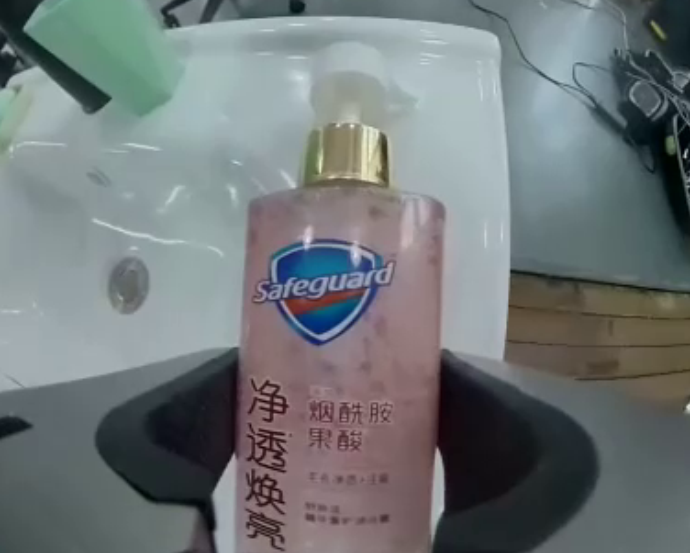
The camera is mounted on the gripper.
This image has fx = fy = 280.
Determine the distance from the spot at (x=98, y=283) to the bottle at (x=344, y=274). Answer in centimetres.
25.3

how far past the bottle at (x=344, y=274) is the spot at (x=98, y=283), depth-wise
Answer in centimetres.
12.9

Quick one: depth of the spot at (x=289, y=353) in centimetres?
7.7

